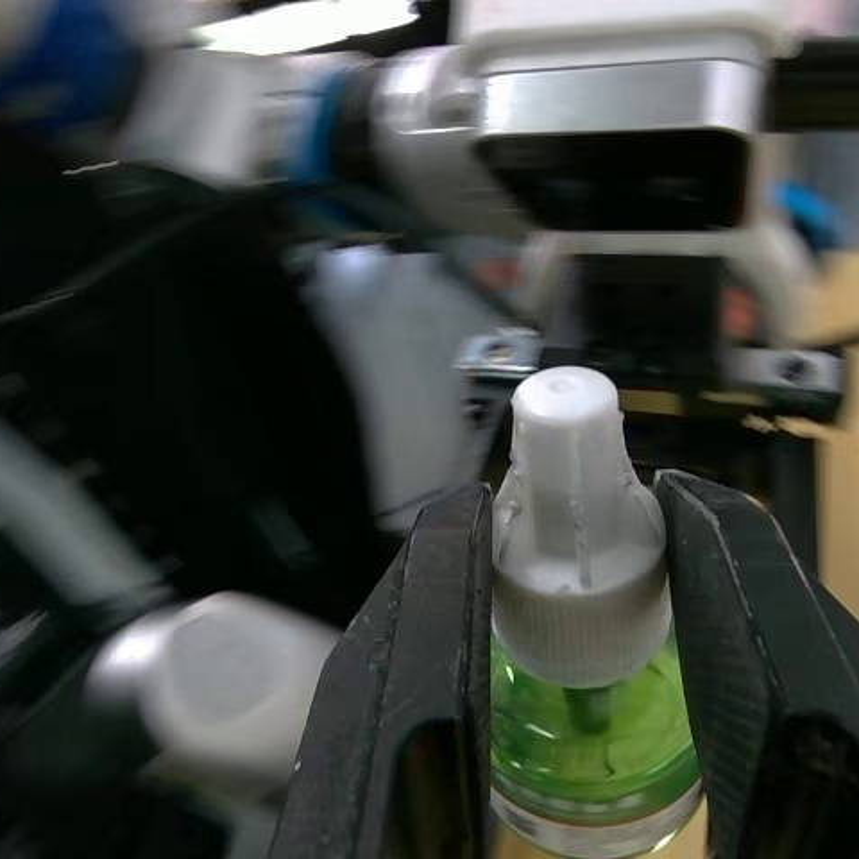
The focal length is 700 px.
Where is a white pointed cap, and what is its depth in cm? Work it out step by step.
Pixel: (582, 609)
Edges: (582, 369), (582, 688)
Size in pixels = 688 - 369 = 319 px
True size ≈ 4.3 cm
Depth = focal length × true size / size in pixels = 700 × 4.3 / 319 = 9.4 cm
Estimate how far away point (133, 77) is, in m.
0.24
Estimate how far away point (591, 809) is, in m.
0.10
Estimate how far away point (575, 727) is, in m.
0.10
